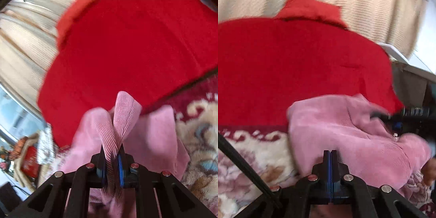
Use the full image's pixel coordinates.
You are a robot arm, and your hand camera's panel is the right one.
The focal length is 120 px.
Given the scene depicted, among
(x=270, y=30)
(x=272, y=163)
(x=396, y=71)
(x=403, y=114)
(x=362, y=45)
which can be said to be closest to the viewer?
(x=403, y=114)

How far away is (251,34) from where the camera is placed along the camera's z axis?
15.46 inches

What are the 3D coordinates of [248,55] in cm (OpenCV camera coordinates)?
(-31.6, -22.7, 38.4)

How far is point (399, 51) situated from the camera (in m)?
1.051

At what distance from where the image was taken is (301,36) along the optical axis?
0.479m

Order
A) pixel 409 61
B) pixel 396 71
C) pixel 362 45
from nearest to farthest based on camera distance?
pixel 362 45 < pixel 396 71 < pixel 409 61

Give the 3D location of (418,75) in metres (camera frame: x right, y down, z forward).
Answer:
(0.731, -0.294, 0.751)

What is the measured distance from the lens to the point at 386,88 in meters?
0.661

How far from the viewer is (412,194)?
0.180 m

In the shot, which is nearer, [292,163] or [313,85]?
[292,163]

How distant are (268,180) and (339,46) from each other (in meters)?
0.600

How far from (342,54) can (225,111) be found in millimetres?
560

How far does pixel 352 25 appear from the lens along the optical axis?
2.574 feet

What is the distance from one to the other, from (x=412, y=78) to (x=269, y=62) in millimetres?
1010

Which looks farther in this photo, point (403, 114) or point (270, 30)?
point (270, 30)

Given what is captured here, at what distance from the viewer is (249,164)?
0.207 metres

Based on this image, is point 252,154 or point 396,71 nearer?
point 252,154

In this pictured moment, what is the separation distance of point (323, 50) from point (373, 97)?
331 millimetres

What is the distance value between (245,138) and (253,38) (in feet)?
1.399

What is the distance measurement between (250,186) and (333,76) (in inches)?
18.92

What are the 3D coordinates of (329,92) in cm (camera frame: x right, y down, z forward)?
(0.8, -6.9, 48.6)

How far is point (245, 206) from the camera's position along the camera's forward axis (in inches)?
4.63

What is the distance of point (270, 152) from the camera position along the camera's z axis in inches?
9.95
